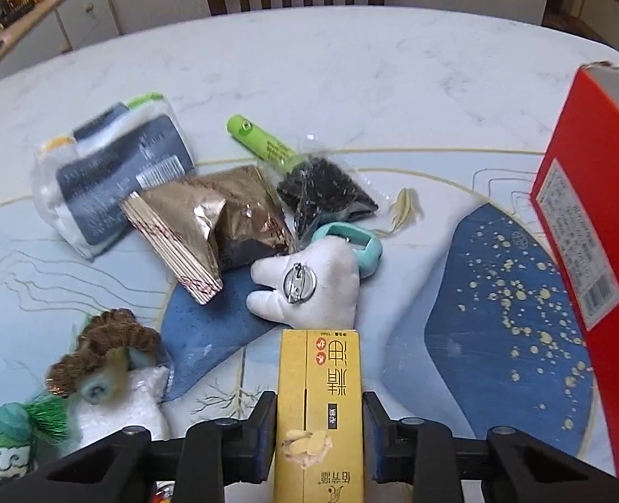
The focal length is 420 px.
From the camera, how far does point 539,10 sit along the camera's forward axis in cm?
102.1

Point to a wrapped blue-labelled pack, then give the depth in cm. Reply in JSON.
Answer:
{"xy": [115, 180], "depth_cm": 25.6}

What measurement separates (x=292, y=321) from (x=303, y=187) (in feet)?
0.270

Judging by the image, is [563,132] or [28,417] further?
[563,132]

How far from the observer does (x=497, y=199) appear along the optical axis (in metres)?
0.264

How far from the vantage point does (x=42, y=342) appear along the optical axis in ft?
0.731

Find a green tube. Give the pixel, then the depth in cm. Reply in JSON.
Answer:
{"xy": [261, 141], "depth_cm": 28.9}

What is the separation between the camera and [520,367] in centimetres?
19.5

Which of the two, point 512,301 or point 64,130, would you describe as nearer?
point 512,301

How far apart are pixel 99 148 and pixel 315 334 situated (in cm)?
20.0

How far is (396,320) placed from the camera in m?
0.217

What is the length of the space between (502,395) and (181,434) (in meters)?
0.163

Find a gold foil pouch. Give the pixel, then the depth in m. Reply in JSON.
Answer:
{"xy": [205, 224], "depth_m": 0.208}

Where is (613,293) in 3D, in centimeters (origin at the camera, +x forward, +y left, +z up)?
(17.4, -15.6, -1.7)

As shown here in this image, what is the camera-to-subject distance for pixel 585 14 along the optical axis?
2.099 meters

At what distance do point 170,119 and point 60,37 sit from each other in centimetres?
75.6

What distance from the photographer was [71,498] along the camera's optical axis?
0.052 metres

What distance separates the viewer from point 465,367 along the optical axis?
198mm

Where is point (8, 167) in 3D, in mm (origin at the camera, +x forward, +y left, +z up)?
(344, 308, 97)

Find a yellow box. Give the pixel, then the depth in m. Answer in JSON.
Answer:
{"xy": [319, 409], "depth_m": 0.126}

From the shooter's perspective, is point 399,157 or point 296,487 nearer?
point 296,487
